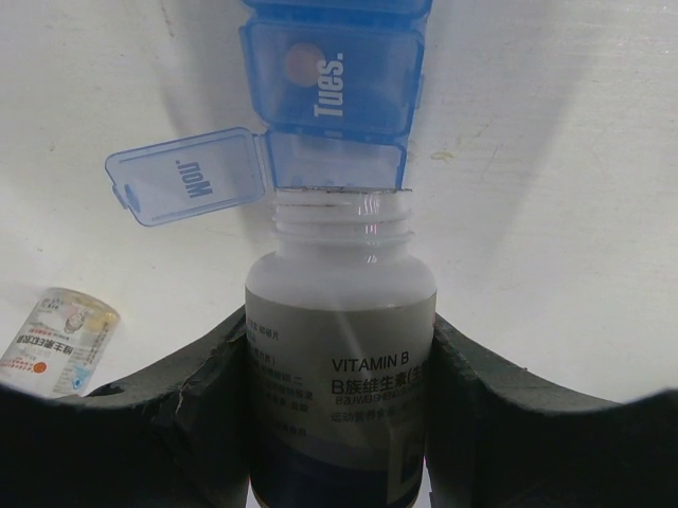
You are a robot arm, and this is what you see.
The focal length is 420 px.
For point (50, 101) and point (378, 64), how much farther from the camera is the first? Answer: Point (50, 101) is farther by 52 mm.
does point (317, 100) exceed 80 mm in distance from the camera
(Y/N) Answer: Y.
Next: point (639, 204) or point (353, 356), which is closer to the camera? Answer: Point (353, 356) is in front.
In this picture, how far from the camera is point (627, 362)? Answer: Roughly 234 mm from the viewpoint.
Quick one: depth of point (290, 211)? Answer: That's 96 mm.
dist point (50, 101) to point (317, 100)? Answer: I'd say 103 mm.
